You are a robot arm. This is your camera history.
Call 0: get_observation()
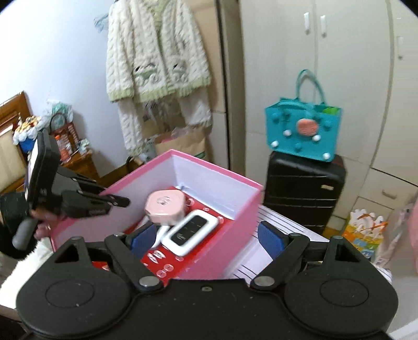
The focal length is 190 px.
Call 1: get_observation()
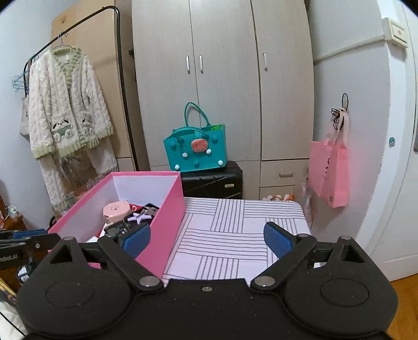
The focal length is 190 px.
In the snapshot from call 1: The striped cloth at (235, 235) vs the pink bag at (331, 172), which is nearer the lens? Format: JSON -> {"answer": "striped cloth"}
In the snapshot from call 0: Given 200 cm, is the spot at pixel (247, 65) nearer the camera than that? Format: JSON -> {"answer": true}
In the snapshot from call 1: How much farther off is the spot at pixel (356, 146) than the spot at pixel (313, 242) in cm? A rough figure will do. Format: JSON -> {"answer_cm": 54}
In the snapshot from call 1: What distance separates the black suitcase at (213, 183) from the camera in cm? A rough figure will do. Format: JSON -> {"answer_cm": 99}
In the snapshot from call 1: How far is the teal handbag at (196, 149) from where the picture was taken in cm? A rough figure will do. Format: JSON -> {"answer_cm": 93}
